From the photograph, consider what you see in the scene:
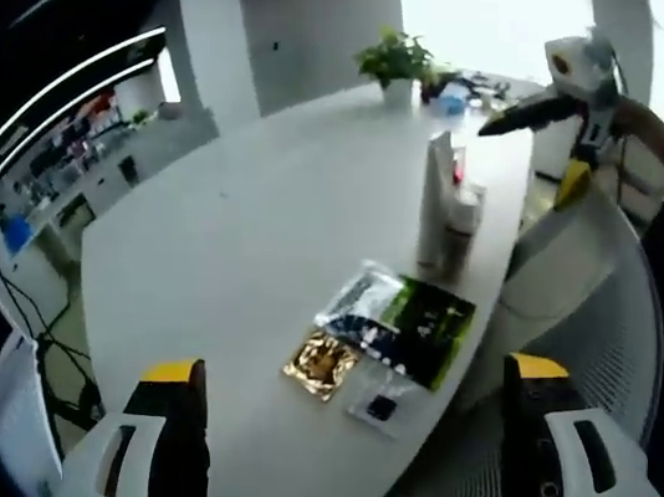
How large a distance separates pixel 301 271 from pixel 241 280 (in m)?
0.09

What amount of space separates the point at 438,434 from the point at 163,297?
16.74 inches

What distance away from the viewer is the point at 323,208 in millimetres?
471

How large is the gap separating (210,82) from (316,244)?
259.9cm

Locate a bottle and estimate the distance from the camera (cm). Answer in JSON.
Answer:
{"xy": [459, 223], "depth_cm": 25.0}

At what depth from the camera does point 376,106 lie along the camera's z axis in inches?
40.61

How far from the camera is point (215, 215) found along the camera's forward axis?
1.704ft

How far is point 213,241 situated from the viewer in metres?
0.45

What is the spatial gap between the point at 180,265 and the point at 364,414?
38.4cm

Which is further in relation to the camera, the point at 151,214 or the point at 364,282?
the point at 151,214

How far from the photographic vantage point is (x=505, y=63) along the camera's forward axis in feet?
4.51

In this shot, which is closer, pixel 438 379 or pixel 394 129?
pixel 438 379

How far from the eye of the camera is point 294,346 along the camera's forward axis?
280mm

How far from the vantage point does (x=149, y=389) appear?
7.2 cm

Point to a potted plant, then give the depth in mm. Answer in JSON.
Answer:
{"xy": [394, 61], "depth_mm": 840}

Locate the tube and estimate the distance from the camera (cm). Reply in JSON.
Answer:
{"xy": [435, 185], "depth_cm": 22.0}

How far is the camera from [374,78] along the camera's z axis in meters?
0.92

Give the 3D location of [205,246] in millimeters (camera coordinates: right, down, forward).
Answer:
(-232, -3, 445)

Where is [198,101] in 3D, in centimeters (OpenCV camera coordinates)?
(-134.7, -145.7, 208.2)
